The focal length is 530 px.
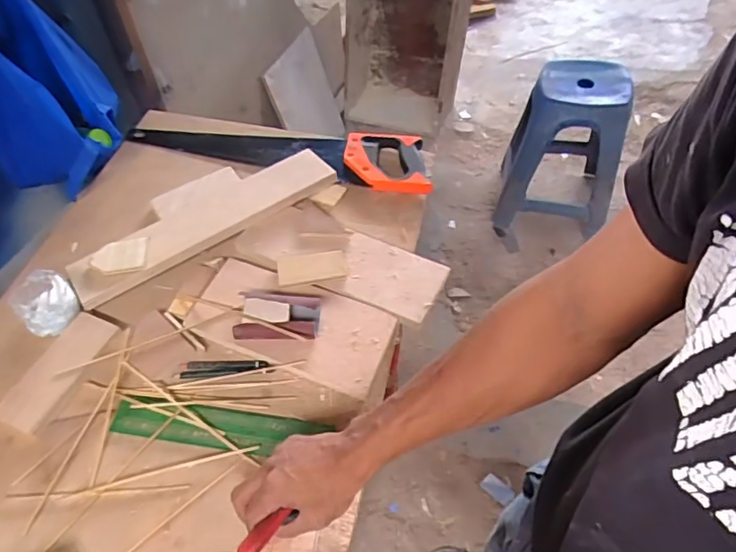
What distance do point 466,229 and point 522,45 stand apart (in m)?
1.32

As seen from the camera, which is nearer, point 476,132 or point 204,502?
point 204,502

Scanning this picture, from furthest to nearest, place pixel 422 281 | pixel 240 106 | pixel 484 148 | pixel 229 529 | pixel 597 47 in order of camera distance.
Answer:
pixel 597 47 → pixel 484 148 → pixel 240 106 → pixel 422 281 → pixel 229 529

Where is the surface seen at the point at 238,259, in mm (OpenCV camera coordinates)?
(-179, -23, 714)

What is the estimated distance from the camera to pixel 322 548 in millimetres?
511

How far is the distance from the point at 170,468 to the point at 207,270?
26.7cm

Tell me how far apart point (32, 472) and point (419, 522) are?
0.97 metres

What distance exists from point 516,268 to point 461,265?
185 millimetres

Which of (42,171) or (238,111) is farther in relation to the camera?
(238,111)

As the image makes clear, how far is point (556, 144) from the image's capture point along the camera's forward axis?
195.0cm

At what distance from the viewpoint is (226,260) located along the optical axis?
0.71 meters

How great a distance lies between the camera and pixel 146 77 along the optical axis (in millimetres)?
1166

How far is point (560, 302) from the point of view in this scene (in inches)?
15.50

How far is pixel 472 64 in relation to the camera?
251.9 cm

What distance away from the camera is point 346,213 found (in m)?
0.79

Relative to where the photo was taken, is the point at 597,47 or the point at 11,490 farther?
the point at 597,47

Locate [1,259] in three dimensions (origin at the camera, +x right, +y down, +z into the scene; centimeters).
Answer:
(-68.1, -3.1, 92.5)

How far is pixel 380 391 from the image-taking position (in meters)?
0.62

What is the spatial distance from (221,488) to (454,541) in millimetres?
896

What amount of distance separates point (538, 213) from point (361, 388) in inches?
55.09

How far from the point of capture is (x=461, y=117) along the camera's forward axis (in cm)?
224.6

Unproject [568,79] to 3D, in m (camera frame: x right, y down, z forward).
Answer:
(0.584, -0.578, 1.597)

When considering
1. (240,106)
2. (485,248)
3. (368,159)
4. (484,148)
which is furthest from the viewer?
(484,148)
